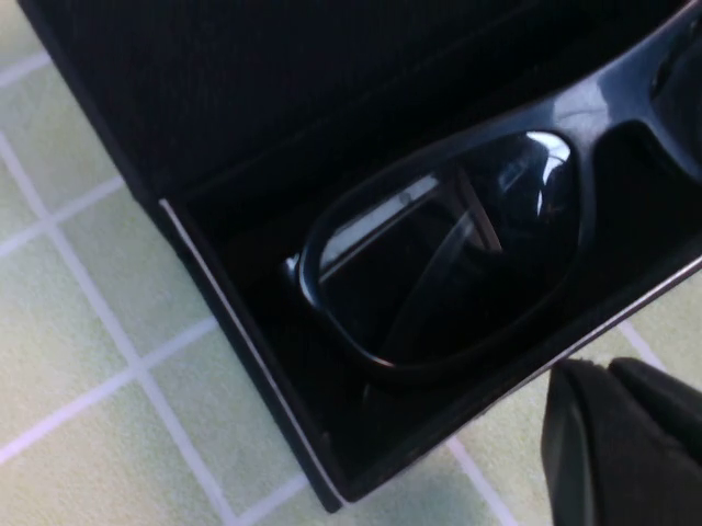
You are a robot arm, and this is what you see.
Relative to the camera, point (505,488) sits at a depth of 148 millimetres.
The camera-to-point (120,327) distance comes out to 159 millimetres.
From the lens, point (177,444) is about 151 millimetres away.
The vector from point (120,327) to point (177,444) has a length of 31 millimetres.
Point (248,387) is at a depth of 155 millimetres.
